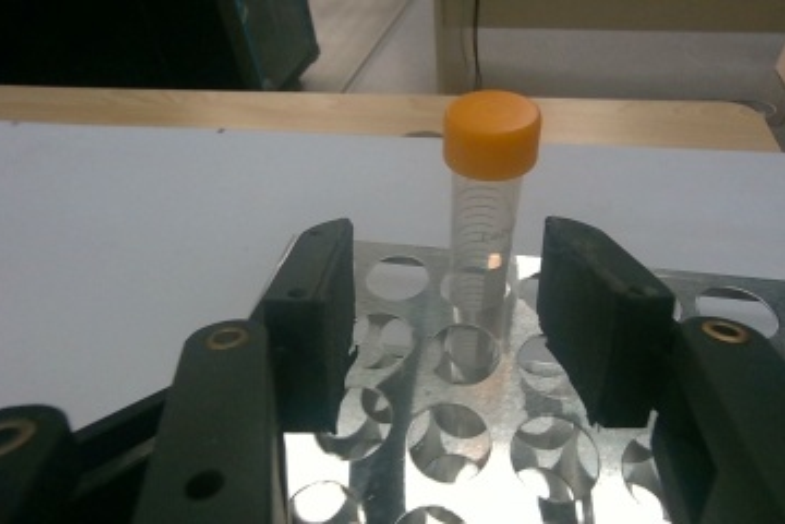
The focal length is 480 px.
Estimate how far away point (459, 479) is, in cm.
8.9
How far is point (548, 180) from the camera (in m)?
0.29
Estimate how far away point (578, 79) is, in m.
1.77
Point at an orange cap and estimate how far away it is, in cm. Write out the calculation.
Position in the image: (493, 123)
Edges: (445, 135), (539, 135)
Size in the image = 539 - 445 = 94 px
Real size ≈ 2.0 cm
Distance = focal length * real size / size in the image = 480 * 2.0 / 94 = 10.2 cm
